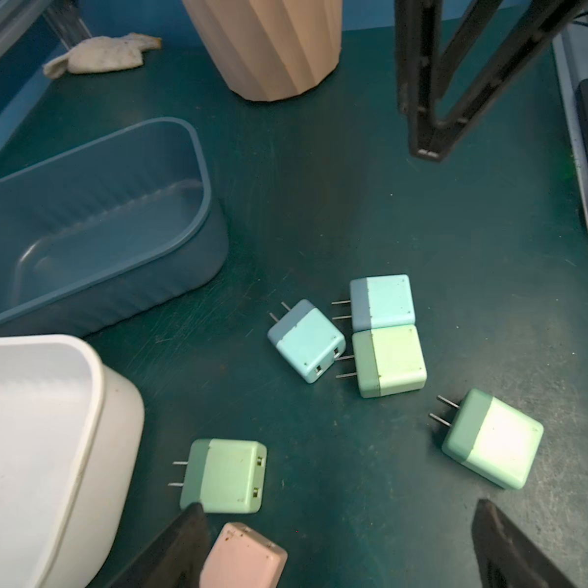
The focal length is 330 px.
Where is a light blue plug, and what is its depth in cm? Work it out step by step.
Position in the image: (307, 339)
Edges: (287, 360), (328, 319)
Apparent size = √((328 - 287)² + (360 - 319)²) = 58 px
Real size ≈ 4.0 cm
Distance from the camera = focal length × real size / apparent size = 330 × 4.0 / 58 = 22.8 cm
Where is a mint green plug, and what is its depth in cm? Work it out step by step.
Position in the image: (226, 464)
Edges: (185, 474), (263, 479)
Apparent size = √((263 - 185)² + (479 - 474)²) = 78 px
Real size ≈ 4.9 cm
Distance from the camera = focal length × real size / apparent size = 330 × 4.9 / 78 = 20.7 cm
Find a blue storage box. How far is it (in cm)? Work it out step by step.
Position in the image: (95, 233)
Edges: (30, 166), (95, 330)
Apparent size = √((95 - 30)² + (330 - 166)²) = 176 px
Real size ≈ 16.4 cm
Distance from the camera = focal length × real size / apparent size = 330 × 16.4 / 176 = 30.7 cm
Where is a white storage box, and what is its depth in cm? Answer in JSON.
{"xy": [10, 421], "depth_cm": 26.3}
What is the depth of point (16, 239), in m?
0.327
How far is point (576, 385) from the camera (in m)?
0.221
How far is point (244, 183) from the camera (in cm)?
33.9
